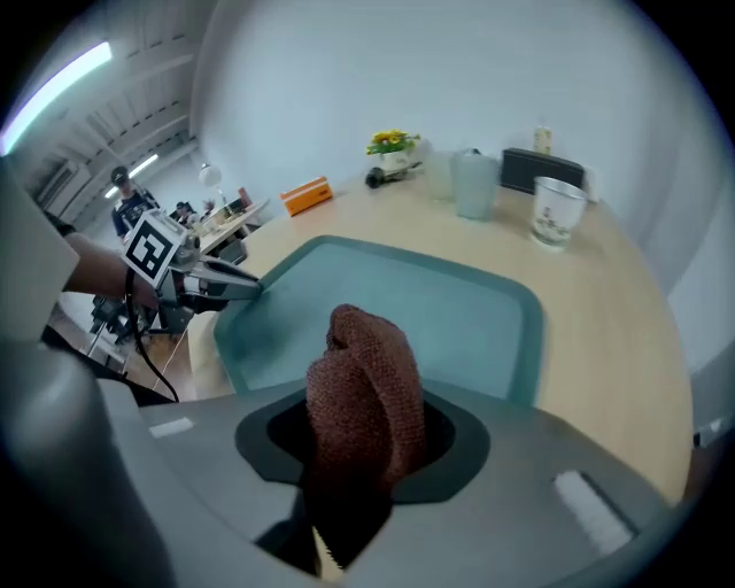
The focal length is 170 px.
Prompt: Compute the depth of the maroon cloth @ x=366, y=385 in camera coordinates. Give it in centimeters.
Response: approx. 7.2 cm

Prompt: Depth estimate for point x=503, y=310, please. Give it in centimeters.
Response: approx. 14.0 cm

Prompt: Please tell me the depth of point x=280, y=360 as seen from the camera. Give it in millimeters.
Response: approx. 162 mm

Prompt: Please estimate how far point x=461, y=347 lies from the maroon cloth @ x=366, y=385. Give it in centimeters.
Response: approx. 9.9 cm

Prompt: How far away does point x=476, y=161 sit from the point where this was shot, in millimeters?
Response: approx. 196 mm

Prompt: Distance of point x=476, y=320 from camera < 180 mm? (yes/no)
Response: yes

